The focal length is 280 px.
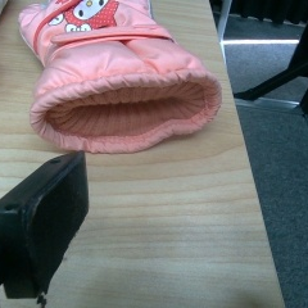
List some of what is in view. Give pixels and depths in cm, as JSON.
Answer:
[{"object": "printed pink glove", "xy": [121, 82], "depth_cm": 12.5}]

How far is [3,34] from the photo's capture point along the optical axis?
247 mm

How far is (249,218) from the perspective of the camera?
138 millimetres

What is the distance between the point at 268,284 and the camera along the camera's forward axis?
0.382 ft

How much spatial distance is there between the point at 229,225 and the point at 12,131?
132 mm

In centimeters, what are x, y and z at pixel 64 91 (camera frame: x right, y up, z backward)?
(-3.8, 2.7, -12.4)

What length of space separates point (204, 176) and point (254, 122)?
1.09 meters

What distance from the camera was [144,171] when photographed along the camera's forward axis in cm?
15.4

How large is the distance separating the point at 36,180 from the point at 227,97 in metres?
0.17

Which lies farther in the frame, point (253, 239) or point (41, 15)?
point (41, 15)

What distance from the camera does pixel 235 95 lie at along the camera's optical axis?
1260 mm

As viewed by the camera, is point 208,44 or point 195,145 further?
point 208,44

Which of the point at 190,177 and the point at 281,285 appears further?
the point at 281,285

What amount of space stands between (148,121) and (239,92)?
3.951 feet

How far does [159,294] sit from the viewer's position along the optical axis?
111 mm

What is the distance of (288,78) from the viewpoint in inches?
44.90

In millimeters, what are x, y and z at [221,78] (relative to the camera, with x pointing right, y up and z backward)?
(56, 62, -228)

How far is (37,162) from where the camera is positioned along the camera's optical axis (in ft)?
0.50
